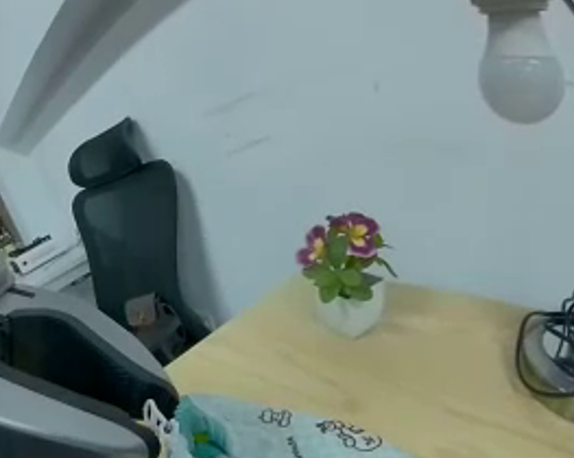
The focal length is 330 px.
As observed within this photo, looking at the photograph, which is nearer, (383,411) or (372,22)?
(383,411)

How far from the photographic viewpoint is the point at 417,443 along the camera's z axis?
0.262 meters

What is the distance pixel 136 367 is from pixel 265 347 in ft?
1.072

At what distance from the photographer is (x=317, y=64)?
0.641 m

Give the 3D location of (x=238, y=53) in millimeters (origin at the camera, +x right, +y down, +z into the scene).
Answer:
(-88, -390, 714)

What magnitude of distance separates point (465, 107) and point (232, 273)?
0.742 metres

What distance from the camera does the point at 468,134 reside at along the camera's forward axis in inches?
21.66

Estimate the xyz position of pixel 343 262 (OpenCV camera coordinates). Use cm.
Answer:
(6.4, 3.7, 38.2)

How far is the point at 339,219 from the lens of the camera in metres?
0.409

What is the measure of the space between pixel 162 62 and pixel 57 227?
1.462 metres

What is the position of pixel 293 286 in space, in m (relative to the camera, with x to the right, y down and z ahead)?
(0.014, 0.101, 0.591)

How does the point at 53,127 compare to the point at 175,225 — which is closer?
the point at 175,225

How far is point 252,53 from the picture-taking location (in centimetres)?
69.9

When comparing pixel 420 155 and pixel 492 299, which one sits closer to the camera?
pixel 492 299

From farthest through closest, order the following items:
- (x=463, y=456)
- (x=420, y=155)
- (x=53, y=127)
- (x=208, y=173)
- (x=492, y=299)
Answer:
(x=53, y=127)
(x=208, y=173)
(x=420, y=155)
(x=492, y=299)
(x=463, y=456)

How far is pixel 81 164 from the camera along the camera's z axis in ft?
3.361

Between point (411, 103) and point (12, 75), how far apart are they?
54.42 inches

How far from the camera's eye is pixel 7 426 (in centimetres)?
6.8

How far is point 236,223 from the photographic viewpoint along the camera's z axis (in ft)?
3.022

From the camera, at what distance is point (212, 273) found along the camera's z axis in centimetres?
107.0

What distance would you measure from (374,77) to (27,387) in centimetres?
65.5

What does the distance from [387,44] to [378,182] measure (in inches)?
9.60

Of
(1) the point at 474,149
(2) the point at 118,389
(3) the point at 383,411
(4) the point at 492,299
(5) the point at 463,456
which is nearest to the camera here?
(2) the point at 118,389
